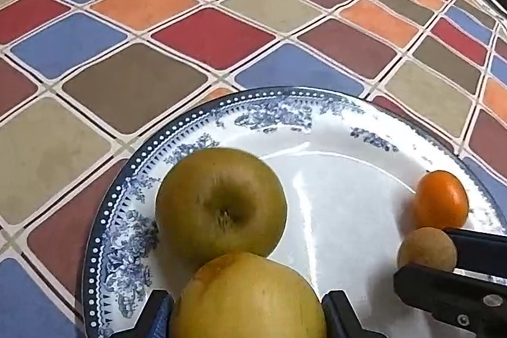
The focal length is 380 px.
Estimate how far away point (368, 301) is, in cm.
15.8
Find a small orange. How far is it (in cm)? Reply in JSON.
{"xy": [440, 200], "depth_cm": 16.8}
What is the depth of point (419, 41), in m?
0.309
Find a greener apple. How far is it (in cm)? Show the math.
Position in the image: (218, 205)
Opposite edges: (155, 214), (285, 195)
Apparent span = √((285 − 155)² + (214 − 195)²) = 131 px
Physical span ≈ 4.7 cm
Depth = focal length × physical span ÷ apparent span = 380 × 4.7 ÷ 131 = 13.6 cm
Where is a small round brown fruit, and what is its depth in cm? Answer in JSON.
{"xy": [426, 255], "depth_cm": 14.3}
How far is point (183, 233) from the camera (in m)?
0.126
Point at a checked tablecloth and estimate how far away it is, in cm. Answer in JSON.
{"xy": [105, 46], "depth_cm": 23.2}
